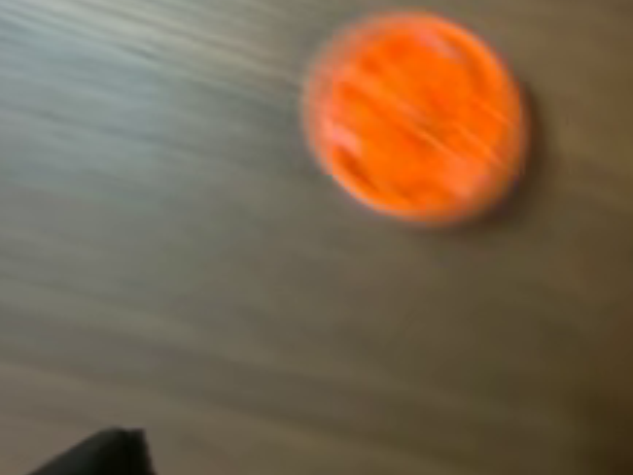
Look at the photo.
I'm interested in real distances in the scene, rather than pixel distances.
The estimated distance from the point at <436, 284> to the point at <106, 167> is 0.10m.
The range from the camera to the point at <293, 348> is 0.27m.
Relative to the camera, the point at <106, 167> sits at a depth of 0.28m.
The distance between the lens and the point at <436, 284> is 0.26m.
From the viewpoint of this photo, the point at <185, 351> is 0.28m away.
